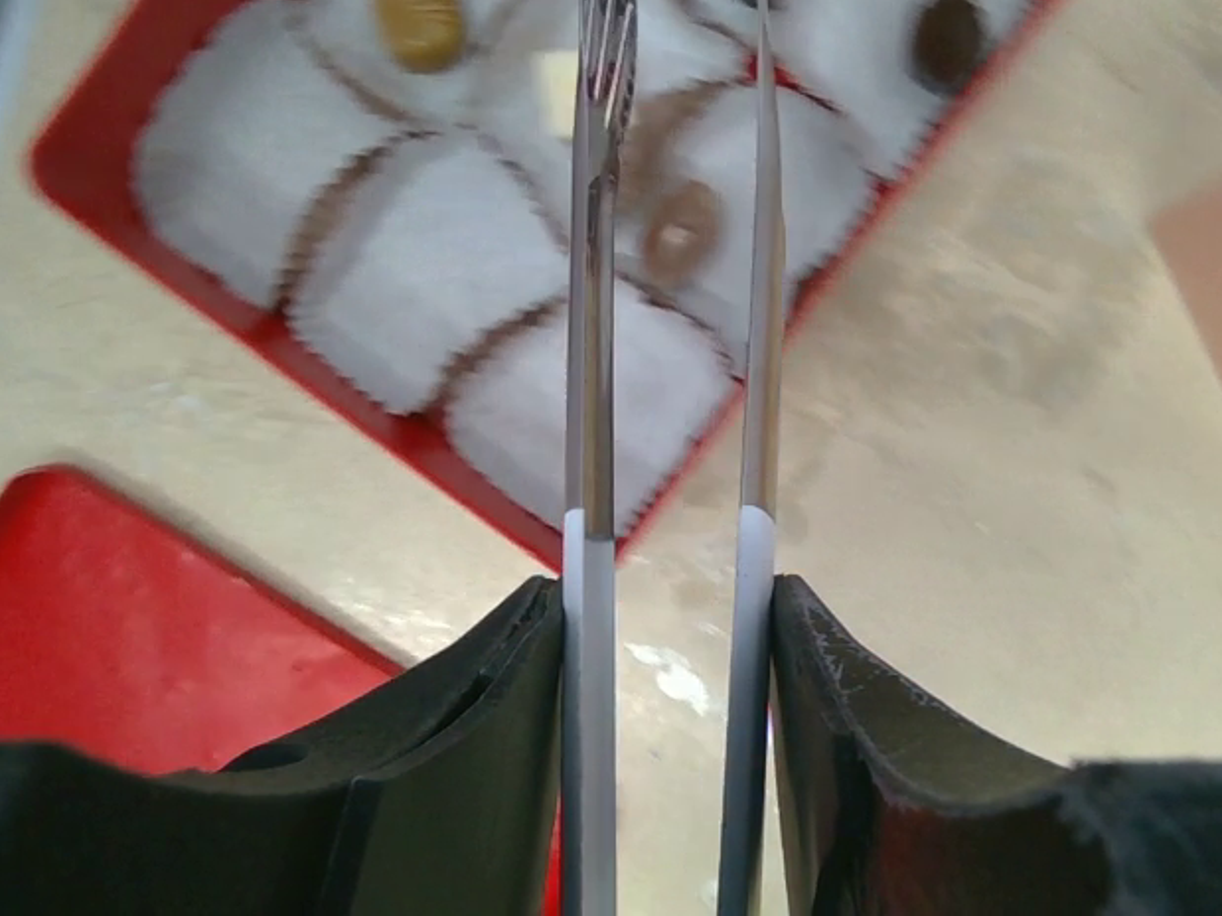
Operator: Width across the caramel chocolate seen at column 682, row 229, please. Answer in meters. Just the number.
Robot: 0.024
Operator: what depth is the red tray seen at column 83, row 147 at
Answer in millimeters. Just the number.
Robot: 240
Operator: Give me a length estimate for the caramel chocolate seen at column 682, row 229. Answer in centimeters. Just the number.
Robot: 3.6
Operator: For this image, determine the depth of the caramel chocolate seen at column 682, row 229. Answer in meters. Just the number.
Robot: 0.285
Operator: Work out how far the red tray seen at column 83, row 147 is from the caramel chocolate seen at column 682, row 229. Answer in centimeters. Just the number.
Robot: 17.6
